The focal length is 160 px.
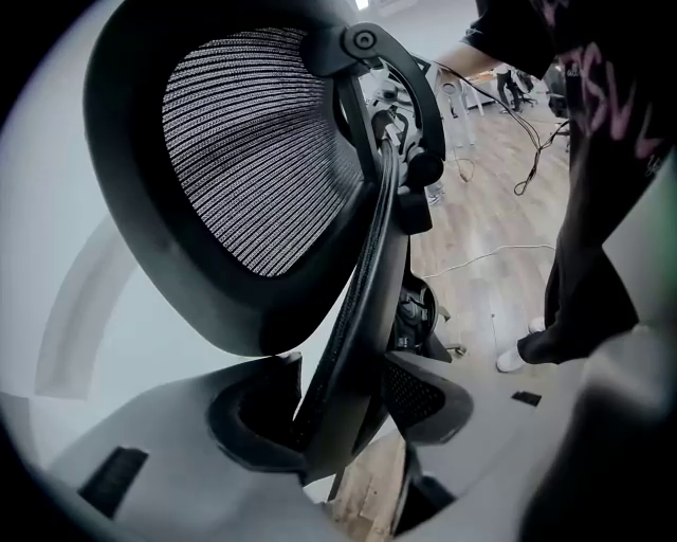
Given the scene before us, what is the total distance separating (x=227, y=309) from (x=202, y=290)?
19mm

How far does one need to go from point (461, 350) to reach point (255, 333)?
108.7 cm

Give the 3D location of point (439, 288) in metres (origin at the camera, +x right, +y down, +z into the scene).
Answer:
(0.711, 0.127, 1.025)

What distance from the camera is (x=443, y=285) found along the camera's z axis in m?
1.014

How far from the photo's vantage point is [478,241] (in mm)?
974

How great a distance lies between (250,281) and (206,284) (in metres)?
0.026

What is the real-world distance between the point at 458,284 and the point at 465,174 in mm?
1400

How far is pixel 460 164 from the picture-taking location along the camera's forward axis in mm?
1480

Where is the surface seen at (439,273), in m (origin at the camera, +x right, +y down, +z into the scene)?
(0.747, 0.023, 1.079)

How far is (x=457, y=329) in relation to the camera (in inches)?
32.17

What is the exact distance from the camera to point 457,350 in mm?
756

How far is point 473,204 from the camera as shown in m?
1.143

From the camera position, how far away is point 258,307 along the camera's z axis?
9.5 cm

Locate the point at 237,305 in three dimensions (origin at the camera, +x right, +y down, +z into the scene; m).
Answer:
(-0.062, 0.021, 0.087)

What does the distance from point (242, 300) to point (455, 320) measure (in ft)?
3.738

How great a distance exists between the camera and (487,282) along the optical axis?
81.6 cm

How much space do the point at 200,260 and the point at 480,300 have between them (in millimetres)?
1220

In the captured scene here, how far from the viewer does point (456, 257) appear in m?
1.042
